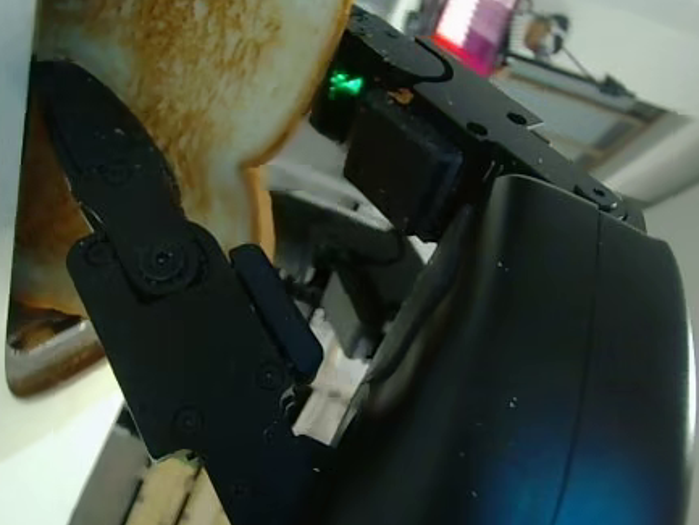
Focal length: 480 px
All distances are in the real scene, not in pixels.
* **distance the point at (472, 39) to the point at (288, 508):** 163 cm.
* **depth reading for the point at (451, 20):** 143 cm.
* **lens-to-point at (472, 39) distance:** 149 cm.
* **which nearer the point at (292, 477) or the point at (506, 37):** The point at (292, 477).
